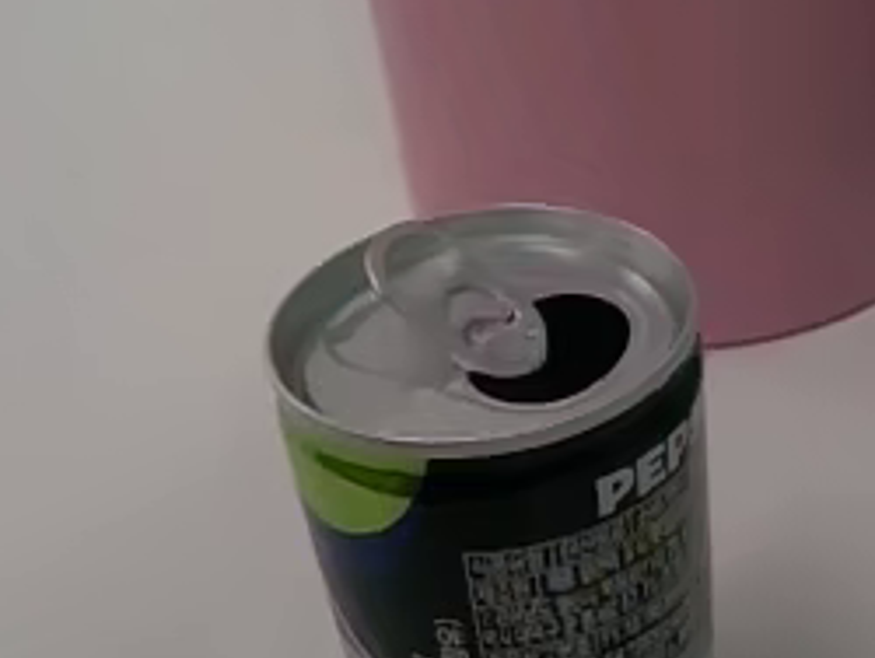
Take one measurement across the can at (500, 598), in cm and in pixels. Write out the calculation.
True size ~ 4.7 cm
Endpoints: (337, 622), (708, 569)
Apparent size = sqrt((708 - 337)**2 + (622 - 569)**2) = 375 px
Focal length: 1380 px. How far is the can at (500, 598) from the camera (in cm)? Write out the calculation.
Distance = focal length * true size / apparent size = 1380 * 4.7 / 375 = 17.3 cm
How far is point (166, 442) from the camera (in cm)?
32.5
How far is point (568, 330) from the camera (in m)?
0.166
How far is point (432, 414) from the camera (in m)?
0.153
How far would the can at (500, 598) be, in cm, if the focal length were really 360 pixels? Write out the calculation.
Distance = focal length * true size / apparent size = 360 * 4.7 / 375 = 4.5 cm
